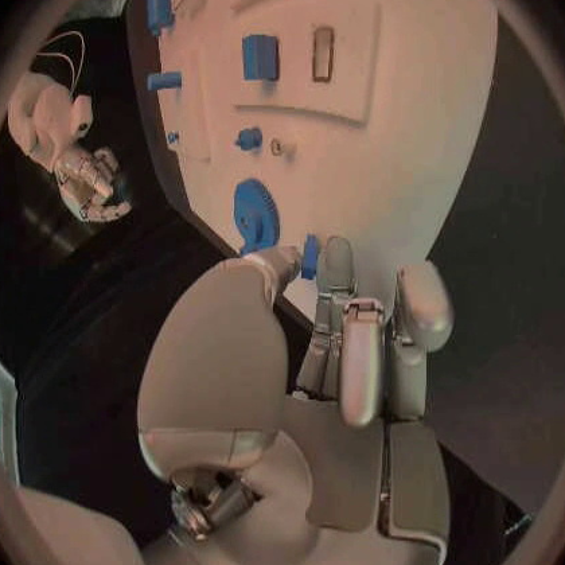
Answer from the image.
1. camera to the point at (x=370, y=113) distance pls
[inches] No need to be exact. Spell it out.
Three inches.
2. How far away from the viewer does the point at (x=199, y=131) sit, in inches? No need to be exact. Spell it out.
Six inches.
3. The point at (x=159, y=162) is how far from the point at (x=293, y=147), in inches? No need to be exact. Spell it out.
Sixteen inches.
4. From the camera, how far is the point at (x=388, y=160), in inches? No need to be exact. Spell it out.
Three inches.
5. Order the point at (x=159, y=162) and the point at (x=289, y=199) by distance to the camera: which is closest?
The point at (x=289, y=199).
